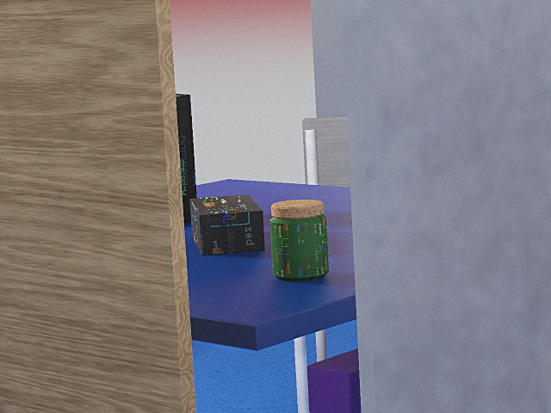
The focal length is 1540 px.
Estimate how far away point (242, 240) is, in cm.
215.5
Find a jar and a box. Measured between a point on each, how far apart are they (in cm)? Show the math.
Jar: at (299, 240), depth ≈ 191.9 cm
Box: at (226, 224), depth ≈ 214.9 cm
Difference across the image ≈ 9.9 cm
Depth difference = 214.9 - 191.9 = 23.0 cm
Straight-line distance = sqrt(difference across the image^2 + depth difference^2) = sqrt(9.9^2 + 23.0^2) = 25.0 cm
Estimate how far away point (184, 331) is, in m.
1.61
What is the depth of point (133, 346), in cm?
165.3
